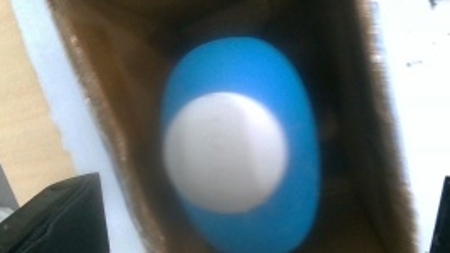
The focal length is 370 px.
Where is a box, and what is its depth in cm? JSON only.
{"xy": [133, 19], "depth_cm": 18.1}
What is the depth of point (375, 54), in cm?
11.4
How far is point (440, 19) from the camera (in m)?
0.251
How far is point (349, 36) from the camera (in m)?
0.133
